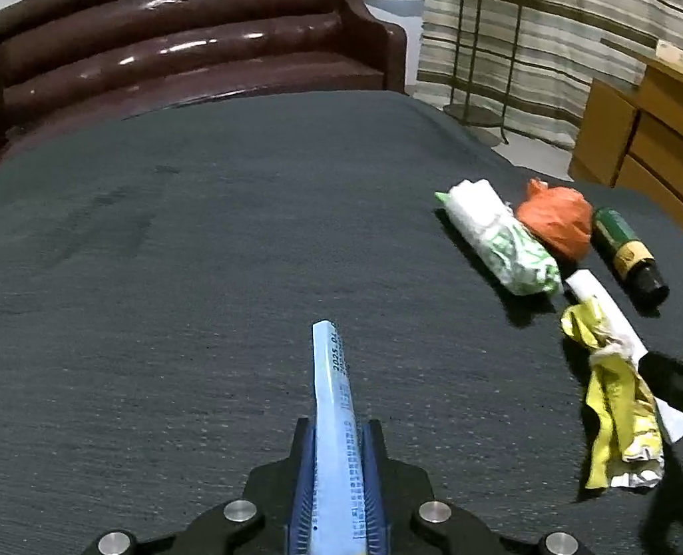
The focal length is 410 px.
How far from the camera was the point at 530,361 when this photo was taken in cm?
15.4

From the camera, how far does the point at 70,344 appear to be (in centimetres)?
15.6

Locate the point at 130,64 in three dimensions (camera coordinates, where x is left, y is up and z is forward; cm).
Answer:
(90.9, 96.5, 145.6)

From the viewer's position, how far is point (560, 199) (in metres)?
0.182

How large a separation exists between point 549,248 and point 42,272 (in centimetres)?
27.9

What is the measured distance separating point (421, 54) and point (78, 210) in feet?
6.983

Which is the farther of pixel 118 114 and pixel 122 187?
pixel 118 114

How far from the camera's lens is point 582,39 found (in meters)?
1.426

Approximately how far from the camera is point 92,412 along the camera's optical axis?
132 mm

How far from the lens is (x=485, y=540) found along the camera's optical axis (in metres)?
0.063

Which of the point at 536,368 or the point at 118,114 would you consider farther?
the point at 118,114

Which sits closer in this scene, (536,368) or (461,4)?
(536,368)

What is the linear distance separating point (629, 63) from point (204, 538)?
2100 millimetres

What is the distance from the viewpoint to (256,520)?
69 mm

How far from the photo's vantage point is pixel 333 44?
173.8 centimetres

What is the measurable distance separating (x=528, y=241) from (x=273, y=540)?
15.5cm

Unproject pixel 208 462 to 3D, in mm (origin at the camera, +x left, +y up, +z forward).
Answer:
(45, -60, 121)

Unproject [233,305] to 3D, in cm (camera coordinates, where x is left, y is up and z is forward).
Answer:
(4.7, -1.2, 17.5)

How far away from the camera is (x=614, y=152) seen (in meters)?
1.248

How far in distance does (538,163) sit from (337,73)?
37.42 inches

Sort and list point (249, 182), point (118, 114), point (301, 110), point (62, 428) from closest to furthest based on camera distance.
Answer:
1. point (62, 428)
2. point (249, 182)
3. point (301, 110)
4. point (118, 114)

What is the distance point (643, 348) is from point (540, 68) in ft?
6.548

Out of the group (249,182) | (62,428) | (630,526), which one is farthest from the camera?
(249,182)
